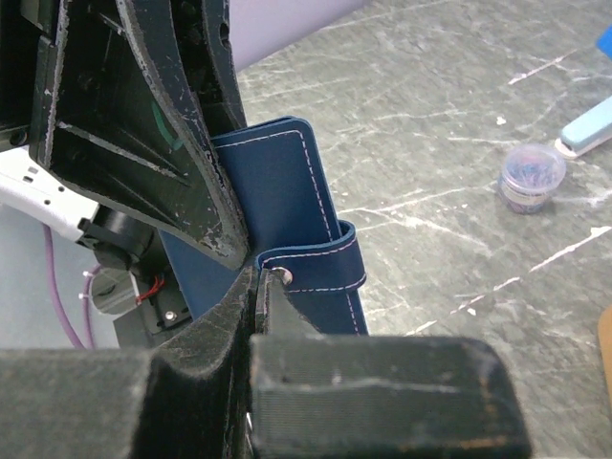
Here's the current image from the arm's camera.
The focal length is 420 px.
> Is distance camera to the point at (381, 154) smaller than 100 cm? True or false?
true
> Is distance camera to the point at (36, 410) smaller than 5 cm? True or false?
true
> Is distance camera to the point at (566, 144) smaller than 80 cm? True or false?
true
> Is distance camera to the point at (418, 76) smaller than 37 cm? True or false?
false
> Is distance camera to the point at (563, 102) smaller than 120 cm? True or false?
true
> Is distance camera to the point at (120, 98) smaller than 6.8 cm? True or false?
false
